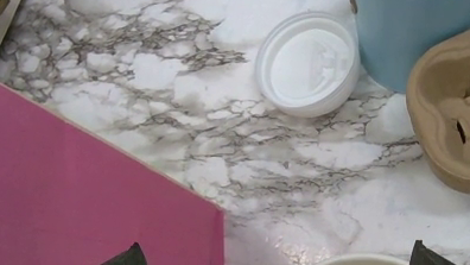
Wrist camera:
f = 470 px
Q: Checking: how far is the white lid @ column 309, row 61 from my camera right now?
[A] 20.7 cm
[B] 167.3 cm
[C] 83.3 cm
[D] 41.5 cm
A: D
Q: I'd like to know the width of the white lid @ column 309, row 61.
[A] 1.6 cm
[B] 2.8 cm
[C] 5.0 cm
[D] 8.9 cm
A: D
